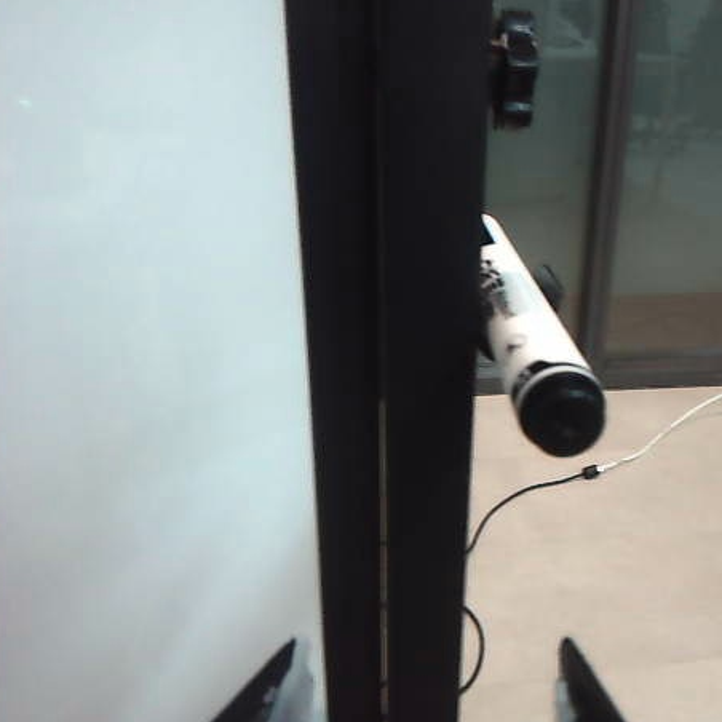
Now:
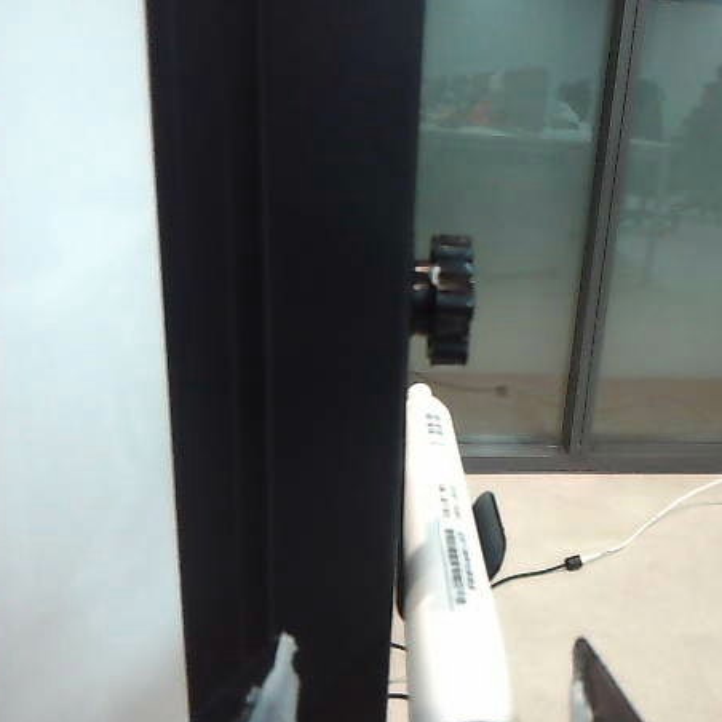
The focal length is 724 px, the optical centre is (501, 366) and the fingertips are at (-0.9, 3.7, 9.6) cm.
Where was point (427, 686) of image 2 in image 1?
[517, 351]
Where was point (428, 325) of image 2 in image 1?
[499, 88]
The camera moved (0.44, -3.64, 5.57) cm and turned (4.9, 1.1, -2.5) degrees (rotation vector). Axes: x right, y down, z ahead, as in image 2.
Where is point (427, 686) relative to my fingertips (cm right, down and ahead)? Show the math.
In image 1: (517, 351)
Lens distortion: small
With the camera's turn undone = (517, 351) rotated by (-4.9, -1.1, 2.5) degrees = (502, 413)
Shift in y = 413 - 686 = -273 px
Pixels from centre = 413 - 366 = 47 px
Depth = (focal length × move down - pixels from centre × move ahead) / shift = (724 × (-3.64) - 47 × 5.57) / (-273) = (-2635.36 - 261.79) / (-273) = -2897.15 / (-273) = 10.6 cm
Right of the camera = (x - centre x) × depth / focal length = (427 - 501) × 10.6 / 724 = -1.1 cm
Down from the camera = (y - centre y) × depth / focal length = (686 - 366) × 10.6 / 724 = 4.7 cm
Offset = (right, down, depth) - fingertips = (-1.1, 4.7, 10.6) - (-0.9, 3.7, 9.6) = (-0.2, 1.0, 1.0) cm
Between the fingers? maybe
